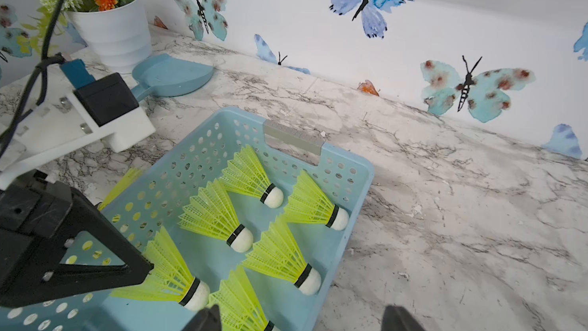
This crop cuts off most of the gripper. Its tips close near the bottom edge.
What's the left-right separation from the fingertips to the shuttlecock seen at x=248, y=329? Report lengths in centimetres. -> 4.1 left
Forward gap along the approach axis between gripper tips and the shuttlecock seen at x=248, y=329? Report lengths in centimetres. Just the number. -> 9.0
